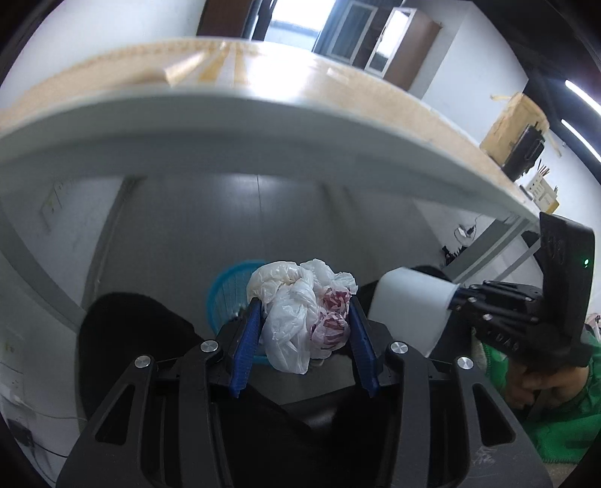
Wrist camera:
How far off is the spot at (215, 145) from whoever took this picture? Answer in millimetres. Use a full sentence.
From the lens, the spot at (215, 145) is about 113 mm away.
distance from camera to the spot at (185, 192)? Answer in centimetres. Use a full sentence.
The z-distance from the camera to the spot at (185, 192) is 102.9 cm.
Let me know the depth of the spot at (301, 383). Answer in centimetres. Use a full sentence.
In this image, the depth of the spot at (301, 383) is roughly 66.6 cm.
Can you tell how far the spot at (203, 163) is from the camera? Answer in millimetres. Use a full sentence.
In this image, the depth of the spot at (203, 163) is roughly 124 mm.
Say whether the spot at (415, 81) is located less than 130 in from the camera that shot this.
Yes
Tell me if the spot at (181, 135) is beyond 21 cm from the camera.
No
